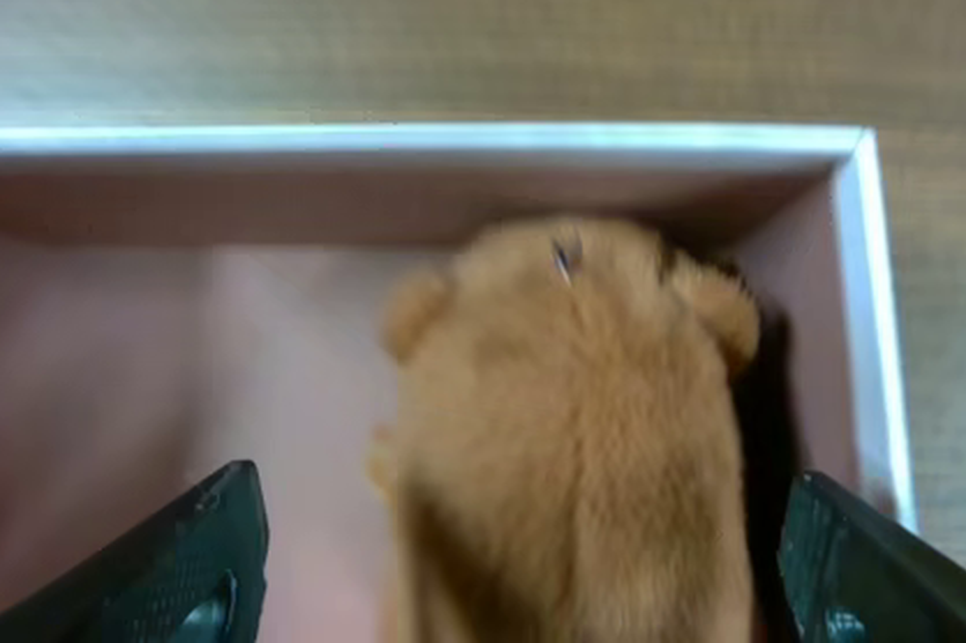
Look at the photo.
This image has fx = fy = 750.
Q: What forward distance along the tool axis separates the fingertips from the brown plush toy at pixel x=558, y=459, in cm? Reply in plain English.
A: Roughly 1.5 centimetres.
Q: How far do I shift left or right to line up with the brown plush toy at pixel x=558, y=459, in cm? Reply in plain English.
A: About 0.3 centimetres right, I think.
